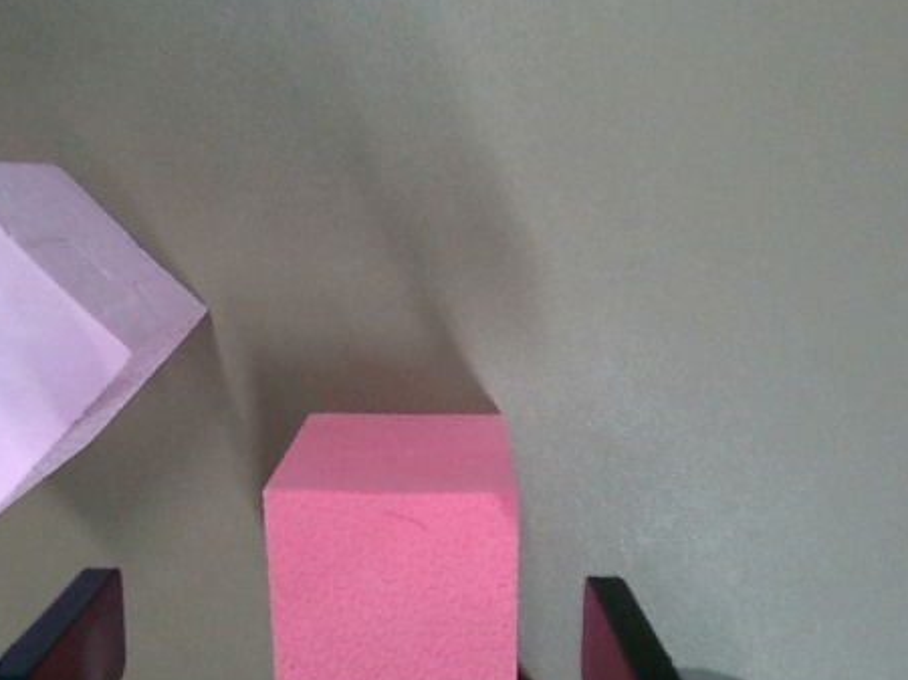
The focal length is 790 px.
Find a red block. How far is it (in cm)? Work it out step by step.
Position in the image: (394, 565)
Endpoints: (269, 568), (517, 568)
Span in pixels = 517 - 269 = 248 px
Real span ≈ 5.8 cm
Depth = focal length · real span / span in pixels = 790 · 5.8 / 248 = 18.5 cm
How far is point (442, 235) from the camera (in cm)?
22.9
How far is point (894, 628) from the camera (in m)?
0.24
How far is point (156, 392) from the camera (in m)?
0.24
